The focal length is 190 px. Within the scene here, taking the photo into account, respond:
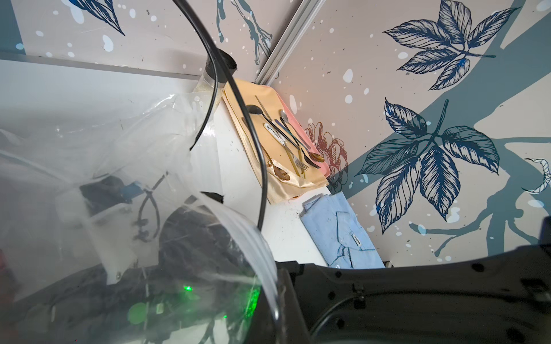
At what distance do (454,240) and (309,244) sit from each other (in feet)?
1.290

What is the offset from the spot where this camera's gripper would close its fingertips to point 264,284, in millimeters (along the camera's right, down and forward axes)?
(-4, -5, -15)

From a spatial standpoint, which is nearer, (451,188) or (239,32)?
(451,188)

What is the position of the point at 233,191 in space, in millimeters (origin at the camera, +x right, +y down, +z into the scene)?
(-85, 46, 404)

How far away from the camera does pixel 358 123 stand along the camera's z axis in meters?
0.586

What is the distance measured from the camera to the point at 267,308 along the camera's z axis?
6.9 cm

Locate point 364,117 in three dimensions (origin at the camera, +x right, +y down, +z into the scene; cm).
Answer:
(26.7, -14.2, 57.0)

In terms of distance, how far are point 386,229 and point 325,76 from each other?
49.1 centimetres

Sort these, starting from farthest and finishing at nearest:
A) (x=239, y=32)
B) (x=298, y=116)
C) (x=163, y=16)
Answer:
(x=298, y=116) > (x=239, y=32) > (x=163, y=16)

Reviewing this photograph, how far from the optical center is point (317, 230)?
47.0 centimetres

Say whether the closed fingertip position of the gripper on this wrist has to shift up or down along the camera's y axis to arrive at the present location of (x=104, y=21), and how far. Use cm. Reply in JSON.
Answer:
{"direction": "up", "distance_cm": 31.2}

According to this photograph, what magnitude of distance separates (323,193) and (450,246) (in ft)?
1.149

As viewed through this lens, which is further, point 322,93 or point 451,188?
point 322,93

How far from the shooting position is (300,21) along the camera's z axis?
604 millimetres

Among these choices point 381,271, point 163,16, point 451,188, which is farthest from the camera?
point 451,188

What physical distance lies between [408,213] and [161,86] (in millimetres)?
718

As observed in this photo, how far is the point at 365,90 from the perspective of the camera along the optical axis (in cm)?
55.4

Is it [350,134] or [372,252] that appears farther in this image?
[350,134]

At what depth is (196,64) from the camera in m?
0.549

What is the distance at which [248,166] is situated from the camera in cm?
47.0

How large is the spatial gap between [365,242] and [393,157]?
0.242 metres

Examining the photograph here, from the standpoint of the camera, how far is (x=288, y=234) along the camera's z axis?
17.04 inches

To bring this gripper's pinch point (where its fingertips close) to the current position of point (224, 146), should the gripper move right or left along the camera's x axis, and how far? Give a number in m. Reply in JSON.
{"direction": "left", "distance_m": 0.117}

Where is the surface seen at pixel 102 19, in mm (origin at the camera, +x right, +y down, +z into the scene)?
(-324, -262, 361)

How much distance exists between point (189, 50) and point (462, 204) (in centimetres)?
79.0

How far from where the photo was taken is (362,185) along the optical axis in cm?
62.0

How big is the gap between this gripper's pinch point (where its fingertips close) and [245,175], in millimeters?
360
